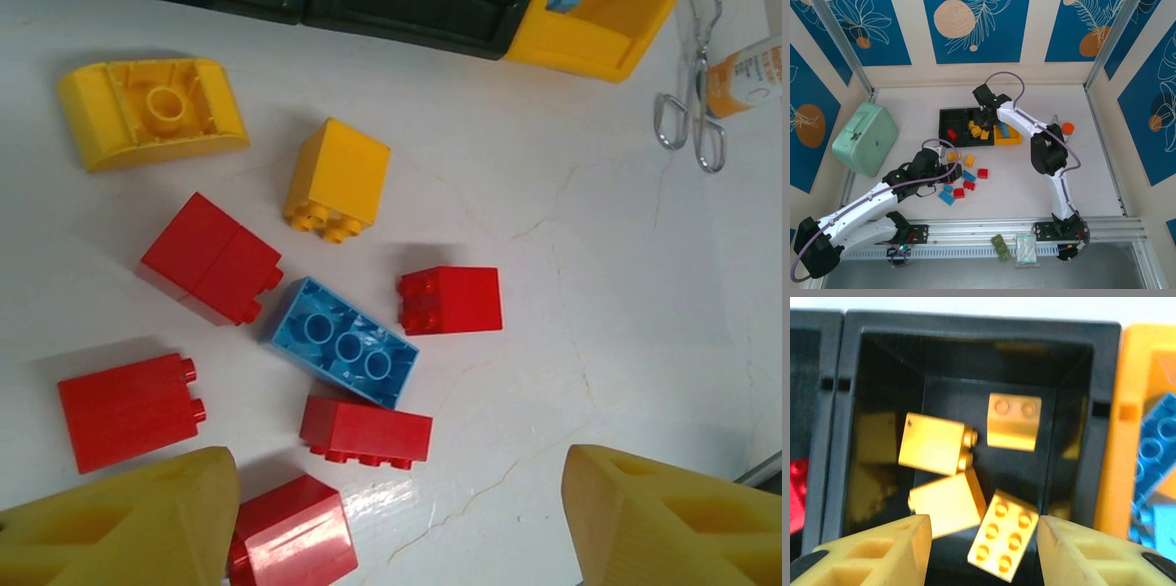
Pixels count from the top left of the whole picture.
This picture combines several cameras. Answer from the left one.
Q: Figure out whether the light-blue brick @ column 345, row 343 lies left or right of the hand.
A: Left, as far as I can tell.
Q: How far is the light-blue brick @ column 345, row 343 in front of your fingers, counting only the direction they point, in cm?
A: 11.1 cm forward.
